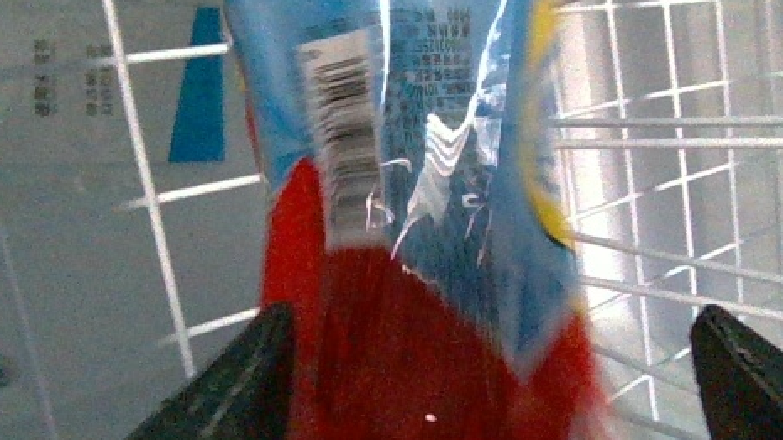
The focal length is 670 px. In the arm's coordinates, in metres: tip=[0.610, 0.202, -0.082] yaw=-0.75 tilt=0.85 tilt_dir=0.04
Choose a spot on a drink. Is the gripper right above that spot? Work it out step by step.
Drink: at (402, 220)
Going straight down, the gripper lands at: (486, 328)
Error right in the picture ≈ -0.011 m
Error up in the picture ≈ 0.017 m
Picture right, in the arm's axes = (cos(yaw), sin(yaw)) = (cos(-0.75), sin(-0.75)) = (0.732, -0.682)
Picture up, in the arm's axes = (-sin(yaw), cos(yaw)) = (0.682, 0.732)
Move = error right × picture right + error up × picture up = -0.011 × (0.732, -0.682) + 0.017 × (0.682, 0.732) = (0.004, 0.020) m
Target = tip + move = (0.610, 0.202) + (0.004, 0.020) = (0.614, 0.222) m
Distance to move = √(0.004² + 0.020²) = 0.02040 m
Lined up (within 0.02 m)? 0.02040 ≥ 0.02, so no
